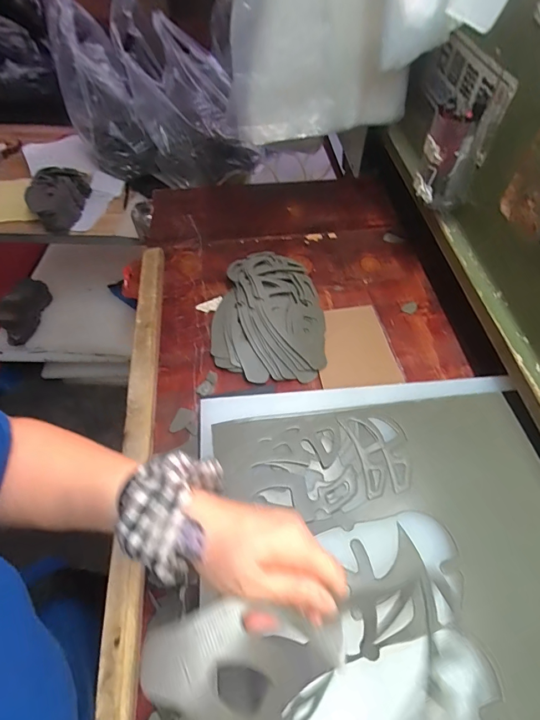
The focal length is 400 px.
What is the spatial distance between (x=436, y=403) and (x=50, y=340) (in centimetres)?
130.4

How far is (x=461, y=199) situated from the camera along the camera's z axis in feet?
1.830

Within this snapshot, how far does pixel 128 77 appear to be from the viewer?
1015 mm

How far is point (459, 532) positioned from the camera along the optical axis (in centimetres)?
41.2

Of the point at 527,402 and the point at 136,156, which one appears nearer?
the point at 527,402

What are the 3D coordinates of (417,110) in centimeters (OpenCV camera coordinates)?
(25.6, -43.5, 68.9)

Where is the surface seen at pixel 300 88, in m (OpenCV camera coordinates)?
(0.042, -0.377, 0.550)

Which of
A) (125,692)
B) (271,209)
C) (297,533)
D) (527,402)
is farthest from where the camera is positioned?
(271,209)

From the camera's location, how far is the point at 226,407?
487mm

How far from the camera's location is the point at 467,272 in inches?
21.54

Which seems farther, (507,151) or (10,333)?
(10,333)

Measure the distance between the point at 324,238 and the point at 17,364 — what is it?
3.946 ft

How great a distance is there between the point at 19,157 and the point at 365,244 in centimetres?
116.1

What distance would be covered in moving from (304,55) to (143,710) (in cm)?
74.1

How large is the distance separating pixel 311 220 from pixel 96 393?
3.912 ft

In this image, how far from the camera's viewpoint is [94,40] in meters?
0.983

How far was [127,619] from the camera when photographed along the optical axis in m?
0.387

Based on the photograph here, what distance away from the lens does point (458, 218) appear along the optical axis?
575 mm

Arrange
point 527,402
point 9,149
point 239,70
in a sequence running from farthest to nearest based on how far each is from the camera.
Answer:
point 9,149
point 239,70
point 527,402

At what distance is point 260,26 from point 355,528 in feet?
1.922

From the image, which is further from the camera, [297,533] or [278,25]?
[278,25]

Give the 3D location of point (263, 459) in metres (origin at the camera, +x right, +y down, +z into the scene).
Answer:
(-0.007, 0.111, 0.443)

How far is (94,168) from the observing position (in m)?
1.177
